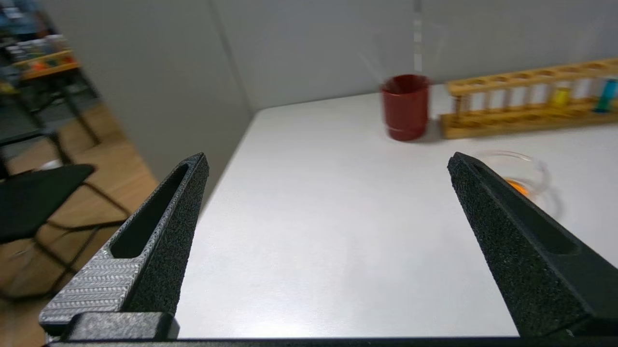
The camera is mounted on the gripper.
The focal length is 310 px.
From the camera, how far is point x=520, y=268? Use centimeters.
8.1 centimeters.

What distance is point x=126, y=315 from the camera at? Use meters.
0.062 meters.

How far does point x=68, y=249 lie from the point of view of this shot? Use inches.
68.9 inches.

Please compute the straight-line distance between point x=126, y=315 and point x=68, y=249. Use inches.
85.7 inches.

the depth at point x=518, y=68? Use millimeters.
635 millimeters.

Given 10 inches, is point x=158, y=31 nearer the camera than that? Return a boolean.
False

